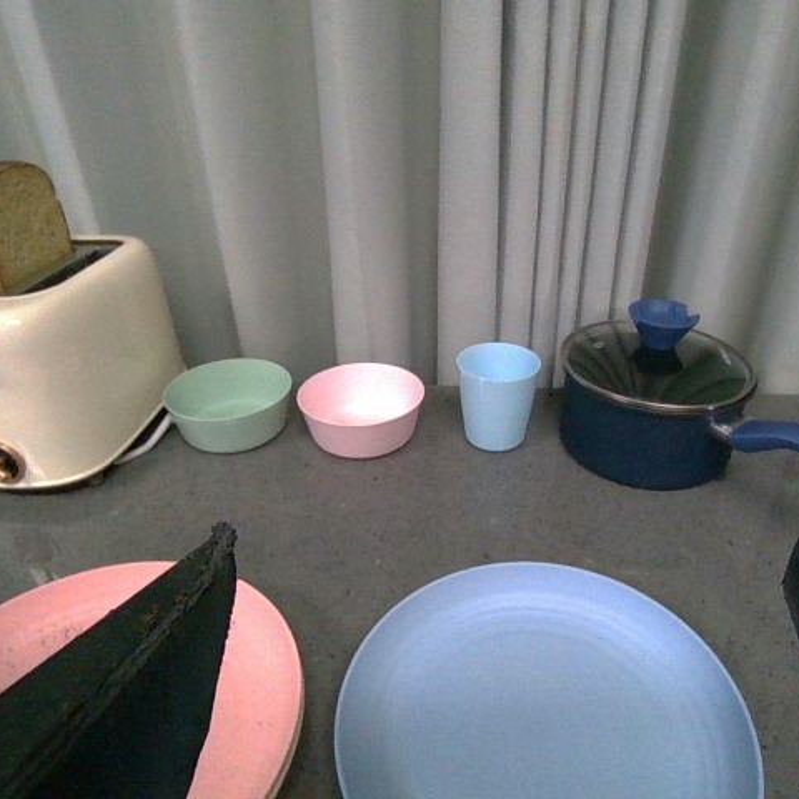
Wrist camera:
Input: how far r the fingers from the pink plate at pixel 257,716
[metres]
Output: roughly 0.323 m
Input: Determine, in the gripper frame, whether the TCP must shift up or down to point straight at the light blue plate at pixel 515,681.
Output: down
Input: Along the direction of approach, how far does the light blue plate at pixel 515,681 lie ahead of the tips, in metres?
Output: roughly 0.185 m
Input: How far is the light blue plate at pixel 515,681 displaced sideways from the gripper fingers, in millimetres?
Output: right: 29 mm
